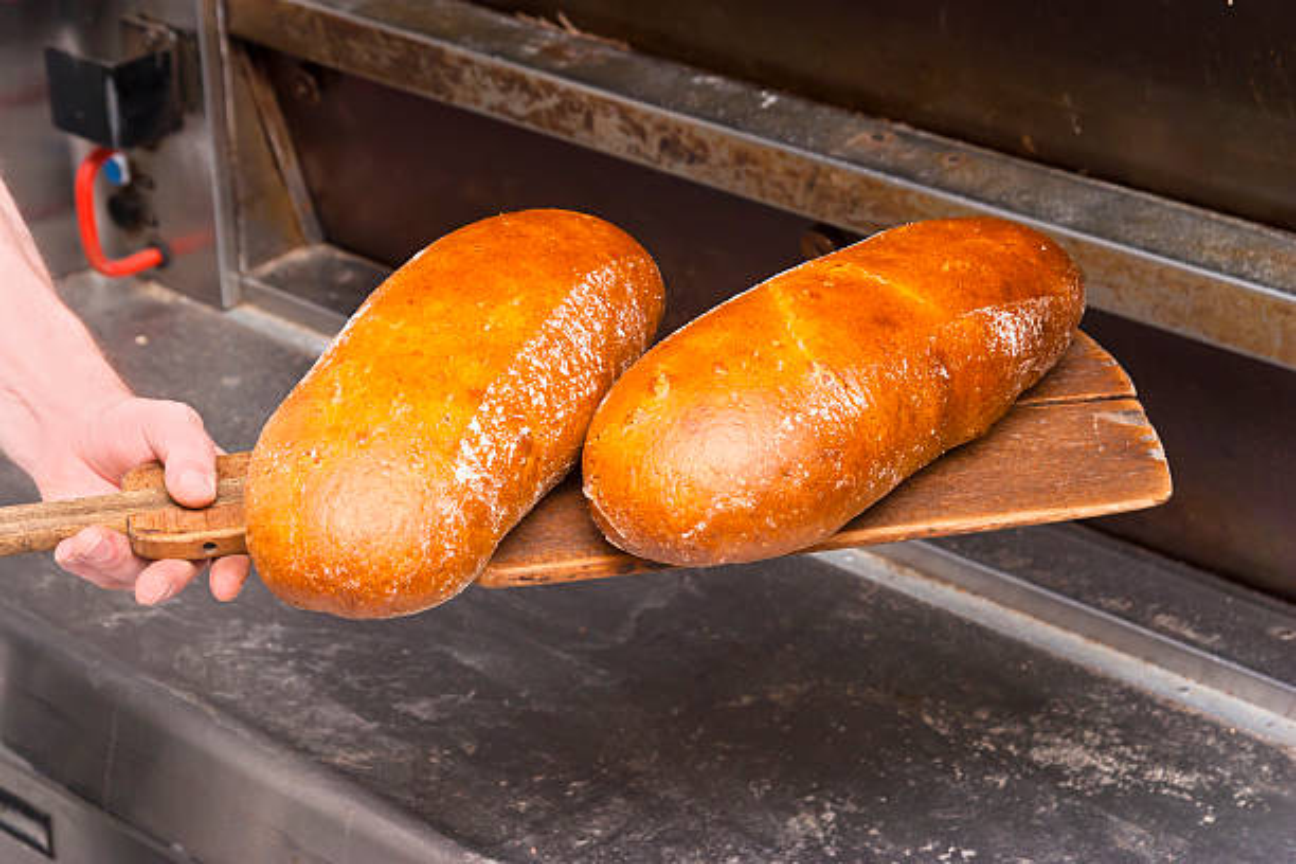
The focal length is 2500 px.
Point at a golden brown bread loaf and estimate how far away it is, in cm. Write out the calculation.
Position in the image: (824, 388)
Opposite edges: (596, 511), (1070, 261)
Span in the image = sqrt((1070 - 596)^2 + (511 - 261)^2) = 536 px
True span ≈ 29.0 cm
Depth = focal length * true span / span in the image = 2500 * 29.0 / 536 = 135.3 cm
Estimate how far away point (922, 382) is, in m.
1.374
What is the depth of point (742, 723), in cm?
159.6
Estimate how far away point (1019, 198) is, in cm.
160.6
